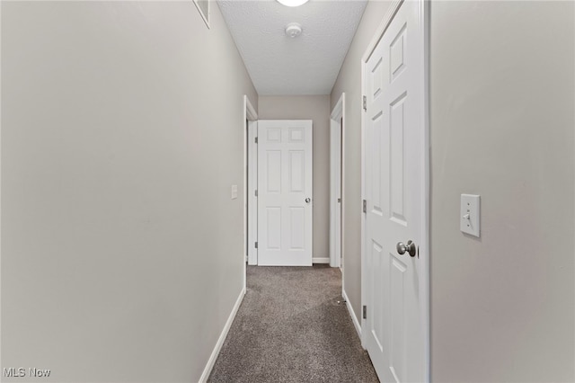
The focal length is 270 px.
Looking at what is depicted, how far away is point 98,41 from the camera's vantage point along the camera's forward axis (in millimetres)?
723

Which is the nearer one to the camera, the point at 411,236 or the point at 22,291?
the point at 22,291

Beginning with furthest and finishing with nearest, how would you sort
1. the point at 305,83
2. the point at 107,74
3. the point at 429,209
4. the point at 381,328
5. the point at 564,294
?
the point at 305,83, the point at 381,328, the point at 429,209, the point at 107,74, the point at 564,294

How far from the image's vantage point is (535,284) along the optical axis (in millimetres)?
578

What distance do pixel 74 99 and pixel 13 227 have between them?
1.05ft

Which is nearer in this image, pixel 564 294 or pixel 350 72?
pixel 564 294

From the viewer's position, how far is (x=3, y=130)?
0.51 m

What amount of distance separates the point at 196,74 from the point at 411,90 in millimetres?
1089

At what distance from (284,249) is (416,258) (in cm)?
264

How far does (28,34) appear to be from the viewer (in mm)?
549

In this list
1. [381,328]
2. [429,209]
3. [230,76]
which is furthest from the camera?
[230,76]

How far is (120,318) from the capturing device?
82 centimetres

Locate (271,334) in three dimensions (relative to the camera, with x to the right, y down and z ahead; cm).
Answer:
(-12, 108, 201)

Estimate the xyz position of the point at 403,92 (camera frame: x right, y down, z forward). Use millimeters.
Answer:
(524, -447, 1197)

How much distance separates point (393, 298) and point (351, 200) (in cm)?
108

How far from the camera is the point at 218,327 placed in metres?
1.83

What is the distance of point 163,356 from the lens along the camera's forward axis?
3.53 ft

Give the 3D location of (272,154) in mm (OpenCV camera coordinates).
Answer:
(-201, -505, 3600)

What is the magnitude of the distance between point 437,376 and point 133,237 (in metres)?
1.20

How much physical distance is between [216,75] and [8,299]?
1.63m

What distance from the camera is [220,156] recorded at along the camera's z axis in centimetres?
192

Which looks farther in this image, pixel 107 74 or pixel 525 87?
pixel 107 74

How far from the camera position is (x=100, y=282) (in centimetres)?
74
